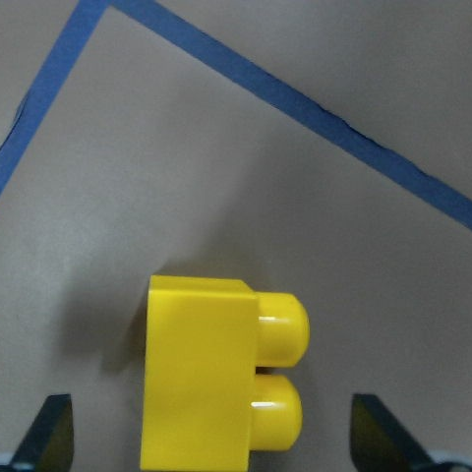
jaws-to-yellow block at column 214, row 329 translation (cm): 0.1 to the left; 2.8 up; 0.6 back
